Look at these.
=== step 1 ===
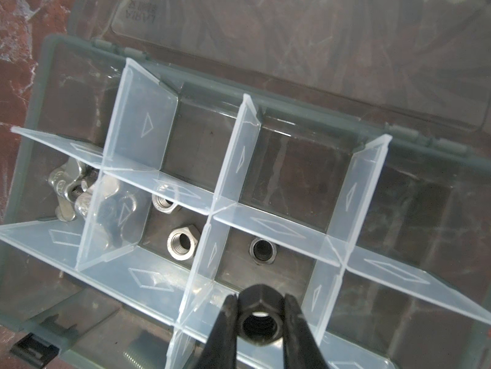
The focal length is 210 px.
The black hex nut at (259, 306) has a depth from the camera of 3.3 inches.
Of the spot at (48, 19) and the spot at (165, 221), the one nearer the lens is the spot at (165, 221).
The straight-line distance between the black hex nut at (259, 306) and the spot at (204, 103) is 5.6 inches.
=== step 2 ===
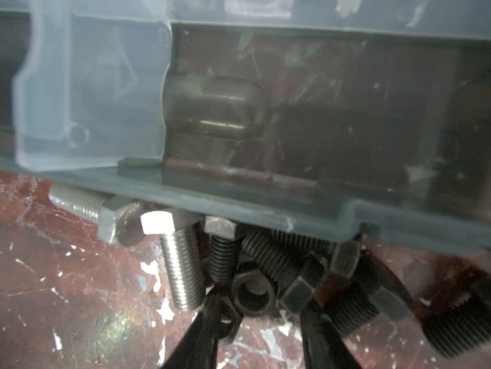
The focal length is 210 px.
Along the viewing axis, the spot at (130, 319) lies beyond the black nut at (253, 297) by 1.1 inches.
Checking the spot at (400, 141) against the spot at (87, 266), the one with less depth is the spot at (400, 141).
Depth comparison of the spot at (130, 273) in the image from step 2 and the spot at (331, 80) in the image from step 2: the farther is the spot at (130, 273) in the image from step 2.
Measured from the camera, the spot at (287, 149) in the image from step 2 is 3.7 inches away.
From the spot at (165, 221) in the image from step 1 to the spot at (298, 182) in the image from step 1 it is 4.6 inches.
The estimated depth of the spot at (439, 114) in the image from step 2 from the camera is 3.1 inches.
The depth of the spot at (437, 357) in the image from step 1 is 4.4 inches.
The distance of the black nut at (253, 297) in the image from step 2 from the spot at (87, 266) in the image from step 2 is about 4.0 inches.
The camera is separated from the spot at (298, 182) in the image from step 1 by 6.2 inches.
